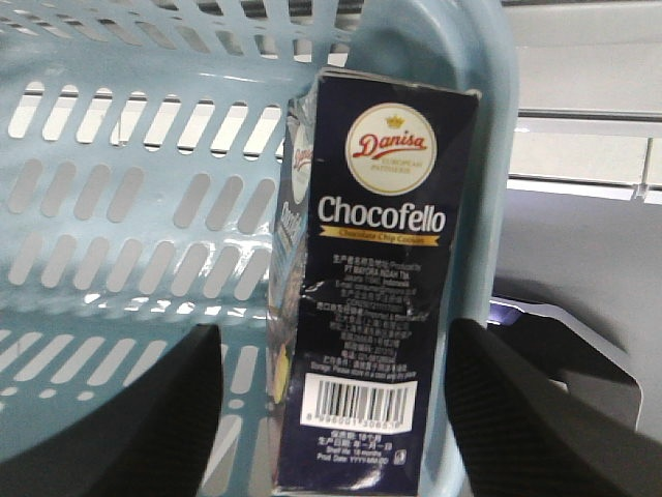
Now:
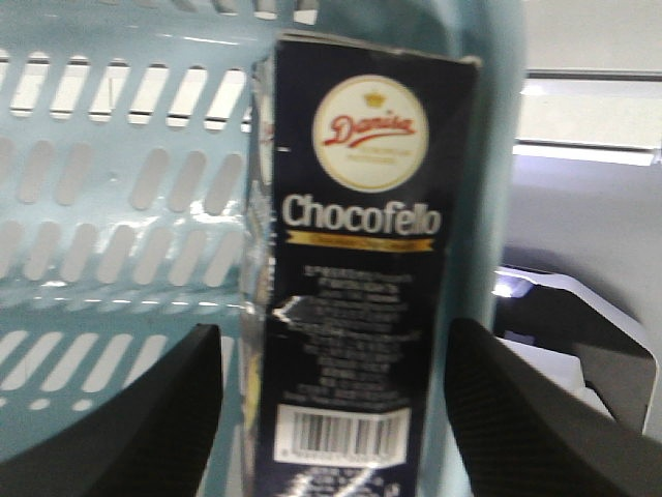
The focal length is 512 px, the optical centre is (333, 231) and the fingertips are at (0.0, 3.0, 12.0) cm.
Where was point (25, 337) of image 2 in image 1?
[72, 339]
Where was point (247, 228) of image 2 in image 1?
[276, 244]
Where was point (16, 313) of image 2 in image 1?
[61, 319]
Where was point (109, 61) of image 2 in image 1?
[163, 97]
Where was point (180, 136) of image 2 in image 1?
[221, 162]
